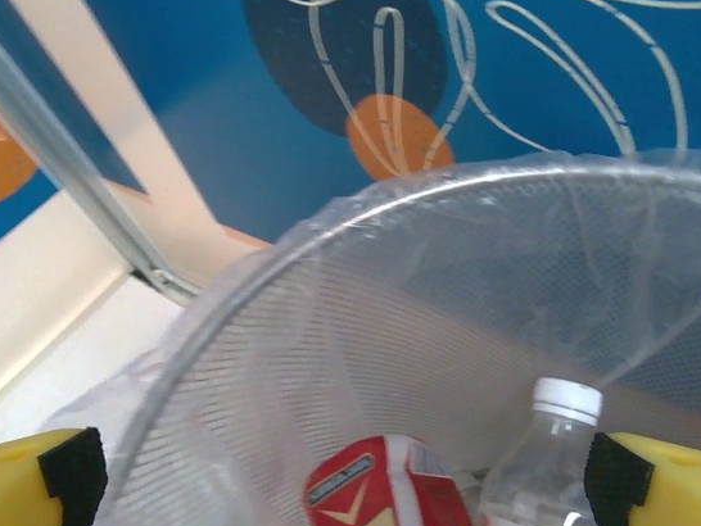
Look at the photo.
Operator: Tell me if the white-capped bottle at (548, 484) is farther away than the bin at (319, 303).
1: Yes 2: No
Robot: 1
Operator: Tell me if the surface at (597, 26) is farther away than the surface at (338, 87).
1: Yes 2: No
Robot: 2
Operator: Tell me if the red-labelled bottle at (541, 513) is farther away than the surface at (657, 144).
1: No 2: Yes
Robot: 2
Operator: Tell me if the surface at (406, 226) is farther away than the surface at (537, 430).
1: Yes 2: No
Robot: 2
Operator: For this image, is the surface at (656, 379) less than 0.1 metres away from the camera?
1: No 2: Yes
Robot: 1
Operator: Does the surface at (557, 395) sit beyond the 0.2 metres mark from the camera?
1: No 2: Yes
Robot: 2
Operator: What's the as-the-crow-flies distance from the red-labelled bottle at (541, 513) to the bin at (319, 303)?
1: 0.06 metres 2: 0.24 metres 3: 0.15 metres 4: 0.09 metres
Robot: 3
